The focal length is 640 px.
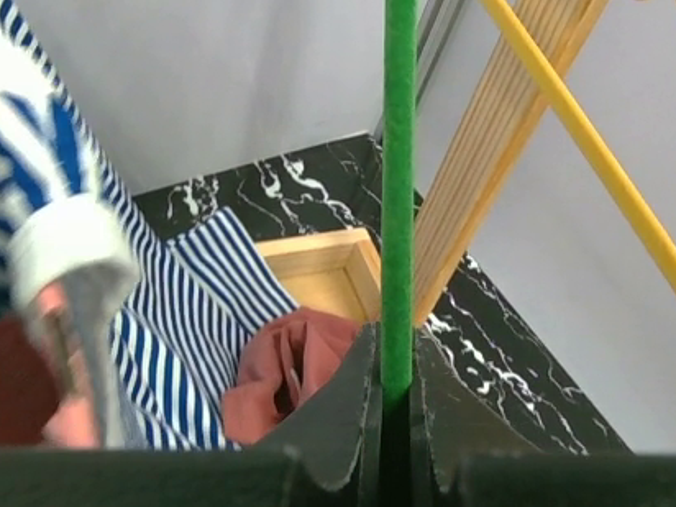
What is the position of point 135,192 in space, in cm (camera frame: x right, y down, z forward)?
(-19.7, -6.0, 65.6)

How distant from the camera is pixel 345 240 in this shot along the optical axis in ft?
2.031

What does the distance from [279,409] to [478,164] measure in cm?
20.6

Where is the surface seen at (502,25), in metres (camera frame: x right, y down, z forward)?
(0.086, -0.119, 0.328)

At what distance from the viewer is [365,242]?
0.624 metres

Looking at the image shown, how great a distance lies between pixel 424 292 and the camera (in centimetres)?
48.7

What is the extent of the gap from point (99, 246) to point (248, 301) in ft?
1.434

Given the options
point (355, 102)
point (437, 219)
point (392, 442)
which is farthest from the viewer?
point (355, 102)

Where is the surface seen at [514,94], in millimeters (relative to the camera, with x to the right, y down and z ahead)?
(101, -91, 358)

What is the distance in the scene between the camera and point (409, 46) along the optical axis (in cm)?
9.6

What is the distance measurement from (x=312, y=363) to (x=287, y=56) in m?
0.329

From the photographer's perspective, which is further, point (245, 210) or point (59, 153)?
point (245, 210)

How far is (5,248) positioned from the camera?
4.92 inches

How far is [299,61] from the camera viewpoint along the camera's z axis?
63.8 centimetres

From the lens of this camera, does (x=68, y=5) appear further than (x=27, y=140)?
Yes

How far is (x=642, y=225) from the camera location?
26.4 centimetres

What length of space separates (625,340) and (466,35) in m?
0.356

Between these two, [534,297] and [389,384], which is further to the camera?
[534,297]

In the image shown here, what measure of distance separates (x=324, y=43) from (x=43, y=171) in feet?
1.803

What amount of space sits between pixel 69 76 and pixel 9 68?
1.401ft

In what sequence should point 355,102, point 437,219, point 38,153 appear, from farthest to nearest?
point 355,102 → point 437,219 → point 38,153

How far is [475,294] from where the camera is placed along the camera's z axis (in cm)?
68.4

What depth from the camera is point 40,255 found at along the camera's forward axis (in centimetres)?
11.9
